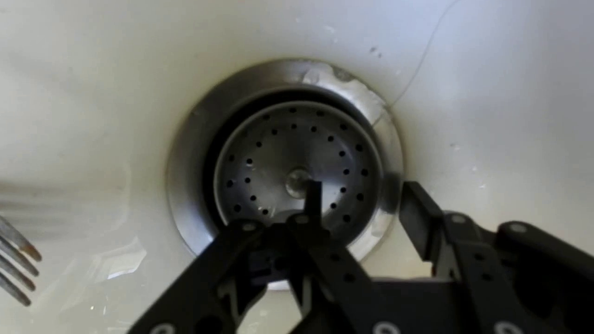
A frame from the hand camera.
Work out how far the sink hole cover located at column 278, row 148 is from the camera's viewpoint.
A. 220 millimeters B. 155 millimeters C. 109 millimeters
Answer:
B.
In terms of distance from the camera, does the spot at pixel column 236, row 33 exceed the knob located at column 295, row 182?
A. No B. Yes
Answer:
A.
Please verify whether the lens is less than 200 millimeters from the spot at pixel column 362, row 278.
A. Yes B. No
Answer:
A.
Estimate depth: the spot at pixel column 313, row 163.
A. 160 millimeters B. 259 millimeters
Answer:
A.
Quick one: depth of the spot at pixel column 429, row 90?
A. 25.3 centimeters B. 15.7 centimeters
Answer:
B.
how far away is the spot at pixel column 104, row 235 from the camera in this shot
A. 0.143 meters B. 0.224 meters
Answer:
A.
